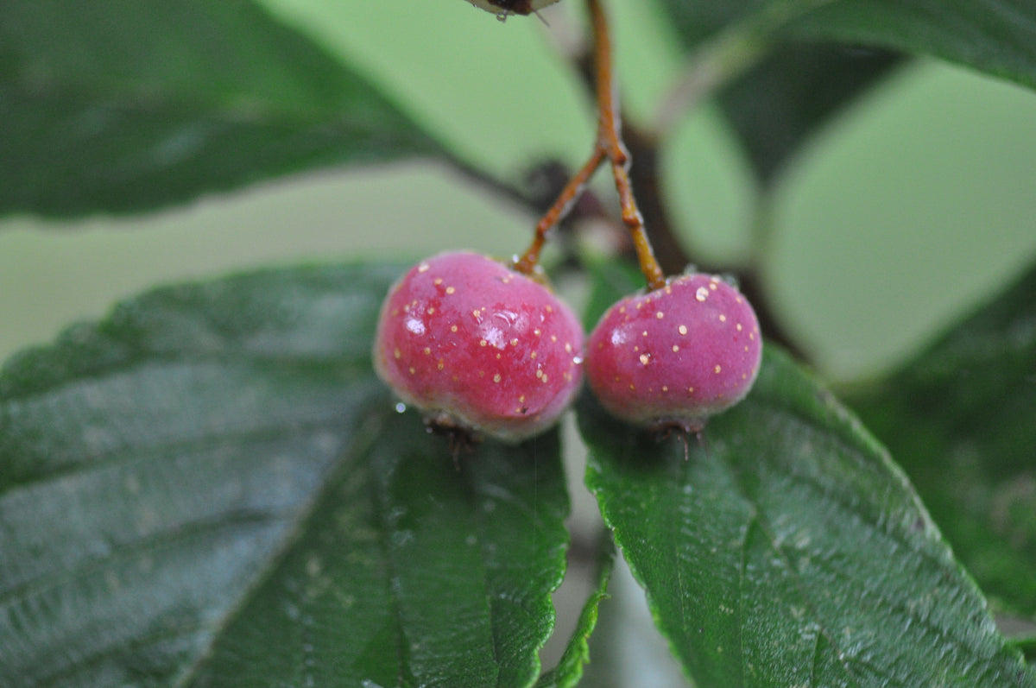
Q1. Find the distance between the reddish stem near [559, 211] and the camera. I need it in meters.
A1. Its depth is about 0.072 m.

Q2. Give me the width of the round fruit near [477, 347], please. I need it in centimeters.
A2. Looks like 1.3 cm.

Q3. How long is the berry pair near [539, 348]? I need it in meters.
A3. My estimate is 0.023 m.

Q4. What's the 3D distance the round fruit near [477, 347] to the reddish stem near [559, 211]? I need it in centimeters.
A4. Straight line: 1.1 cm.

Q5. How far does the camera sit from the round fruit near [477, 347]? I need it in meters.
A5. About 0.068 m.

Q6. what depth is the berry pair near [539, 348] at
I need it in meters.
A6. The depth is 0.069 m.

